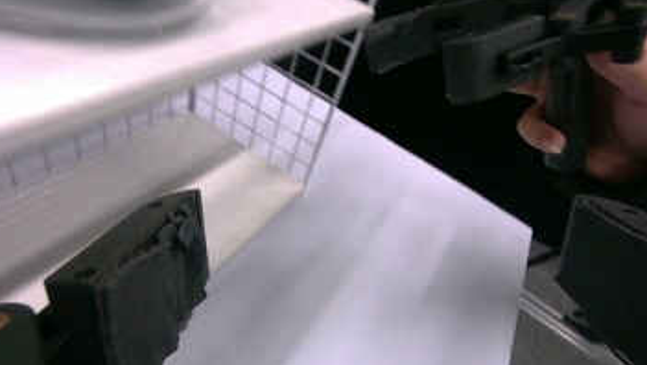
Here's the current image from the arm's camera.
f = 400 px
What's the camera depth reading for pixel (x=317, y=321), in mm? Roughly 321 mm
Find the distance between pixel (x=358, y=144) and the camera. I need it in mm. Roughly 522 mm
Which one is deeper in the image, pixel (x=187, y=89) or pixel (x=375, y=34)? Pixel (x=375, y=34)
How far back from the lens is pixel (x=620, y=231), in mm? Roughly 72 mm
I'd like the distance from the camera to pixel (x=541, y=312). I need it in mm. Roughly 1214 mm
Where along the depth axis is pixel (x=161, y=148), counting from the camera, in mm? Roughly 393 mm
